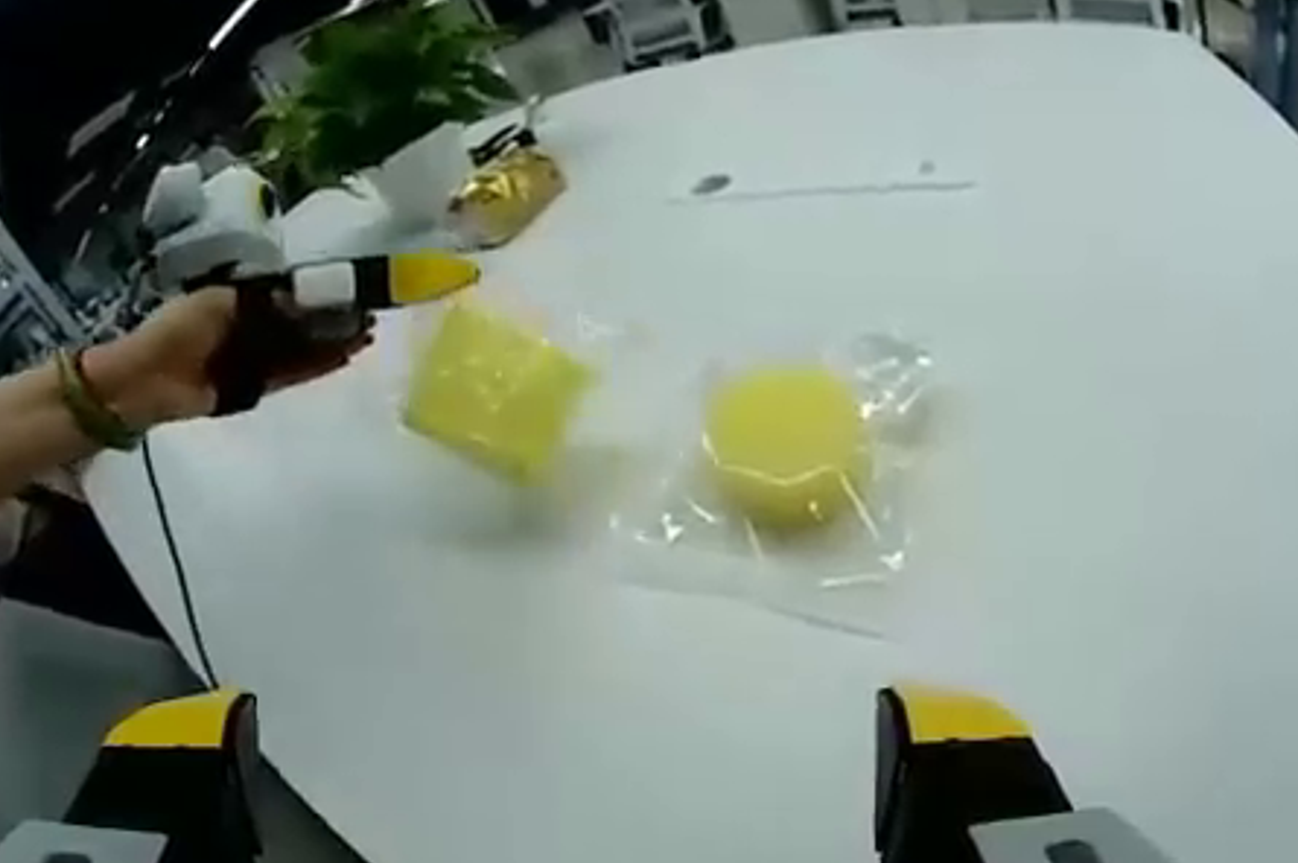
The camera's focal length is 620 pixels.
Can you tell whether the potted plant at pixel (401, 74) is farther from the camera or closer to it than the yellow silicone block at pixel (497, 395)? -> Farther
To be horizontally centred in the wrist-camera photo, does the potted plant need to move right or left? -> Right
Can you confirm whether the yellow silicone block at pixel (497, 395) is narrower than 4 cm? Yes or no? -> No
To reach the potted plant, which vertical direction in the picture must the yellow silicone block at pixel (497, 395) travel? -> Up
